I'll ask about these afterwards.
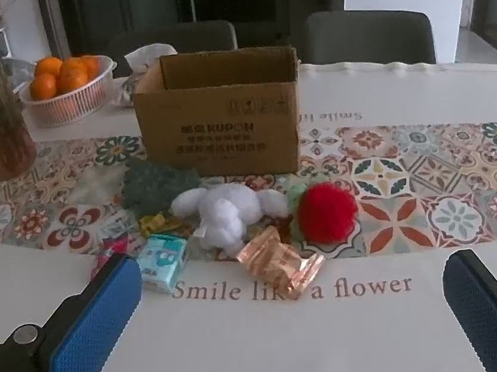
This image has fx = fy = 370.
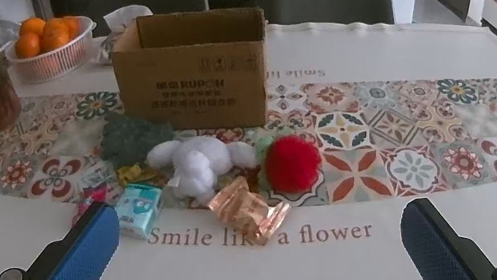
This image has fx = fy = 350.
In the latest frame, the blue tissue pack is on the left.
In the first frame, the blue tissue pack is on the left.
